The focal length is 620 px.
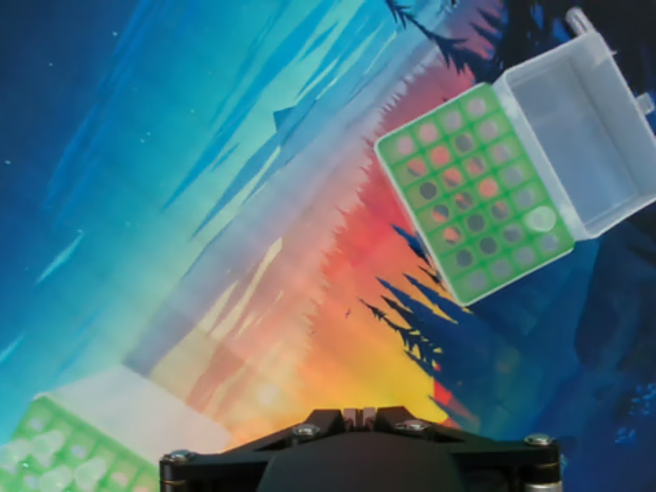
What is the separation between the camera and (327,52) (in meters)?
0.542

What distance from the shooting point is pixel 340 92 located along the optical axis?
0.542 m

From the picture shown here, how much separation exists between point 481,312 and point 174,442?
0.967 ft

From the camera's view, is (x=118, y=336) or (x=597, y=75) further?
(x=118, y=336)

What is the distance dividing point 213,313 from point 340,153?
18.1 cm

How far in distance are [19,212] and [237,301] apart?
0.207 m

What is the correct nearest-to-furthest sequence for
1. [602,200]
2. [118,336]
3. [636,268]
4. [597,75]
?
[597,75]
[602,200]
[636,268]
[118,336]

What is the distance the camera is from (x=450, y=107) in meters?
0.401

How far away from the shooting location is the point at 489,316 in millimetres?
534

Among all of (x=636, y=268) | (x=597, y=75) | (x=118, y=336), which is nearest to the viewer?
(x=597, y=75)

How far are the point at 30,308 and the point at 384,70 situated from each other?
14.82 inches

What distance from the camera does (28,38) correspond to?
563 mm

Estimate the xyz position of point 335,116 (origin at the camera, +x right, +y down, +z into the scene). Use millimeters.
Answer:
(7, -113, 543)

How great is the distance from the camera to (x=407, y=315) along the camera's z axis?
0.540m

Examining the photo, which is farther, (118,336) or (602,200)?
(118,336)

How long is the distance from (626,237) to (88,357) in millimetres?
485

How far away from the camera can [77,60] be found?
56.0cm

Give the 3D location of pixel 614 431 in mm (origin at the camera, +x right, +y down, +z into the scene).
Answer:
(251, 162, 527)

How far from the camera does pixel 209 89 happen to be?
0.551m

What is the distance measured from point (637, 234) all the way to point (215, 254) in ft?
1.214

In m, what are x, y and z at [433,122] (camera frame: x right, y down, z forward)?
(0.070, -0.081, 0.403)

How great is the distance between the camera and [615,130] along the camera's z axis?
455 millimetres

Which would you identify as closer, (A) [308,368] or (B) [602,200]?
(B) [602,200]
